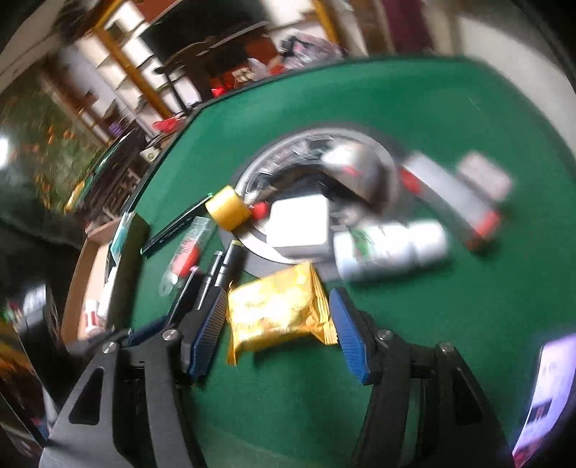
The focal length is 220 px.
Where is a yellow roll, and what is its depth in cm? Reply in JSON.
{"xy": [226, 208], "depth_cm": 21.8}
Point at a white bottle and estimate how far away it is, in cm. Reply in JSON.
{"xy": [391, 249], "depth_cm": 12.6}
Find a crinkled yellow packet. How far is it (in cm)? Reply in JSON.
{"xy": [279, 307], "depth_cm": 14.4}
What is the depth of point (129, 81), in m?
1.773
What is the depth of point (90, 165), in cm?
206.6
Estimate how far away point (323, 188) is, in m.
0.186
